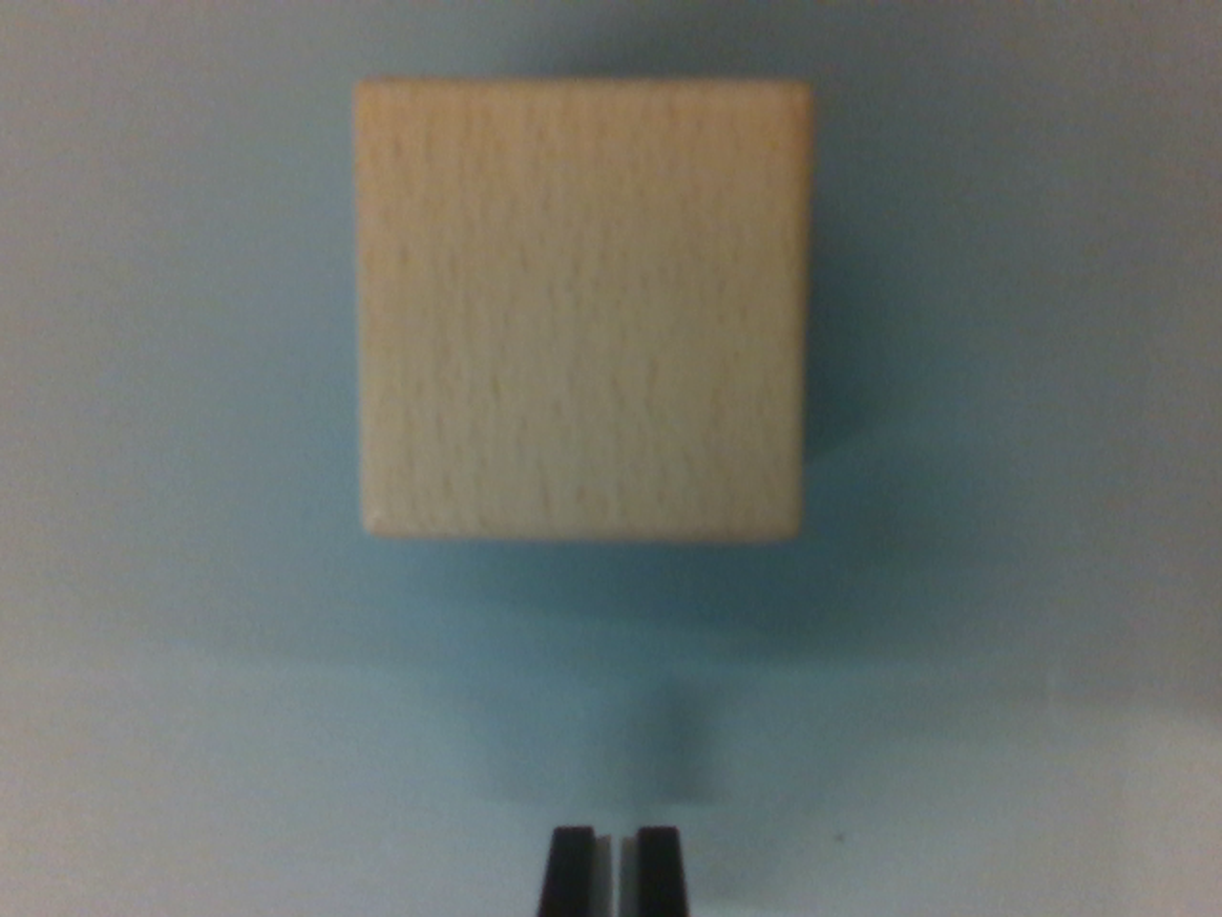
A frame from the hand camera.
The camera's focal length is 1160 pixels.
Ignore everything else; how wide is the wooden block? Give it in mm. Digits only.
43
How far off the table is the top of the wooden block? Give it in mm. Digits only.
46
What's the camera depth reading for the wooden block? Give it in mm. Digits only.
112
